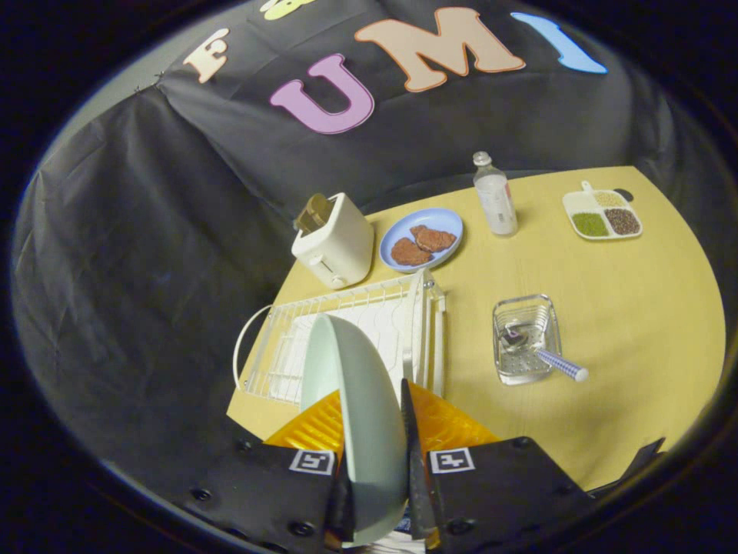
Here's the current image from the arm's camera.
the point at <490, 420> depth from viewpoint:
25.4 centimeters.
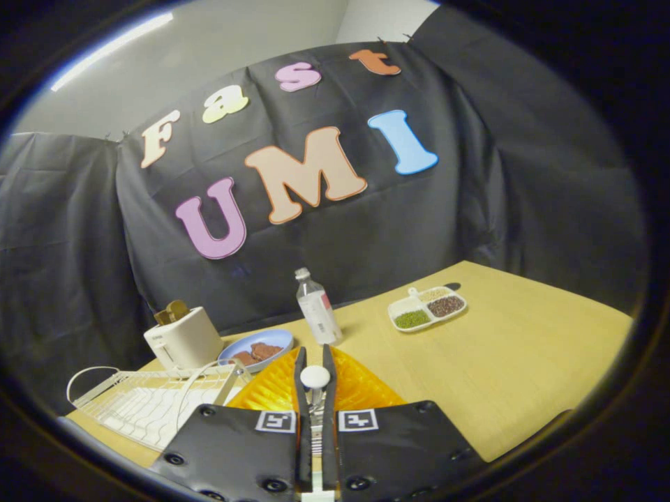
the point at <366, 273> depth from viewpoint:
77.2 centimeters.
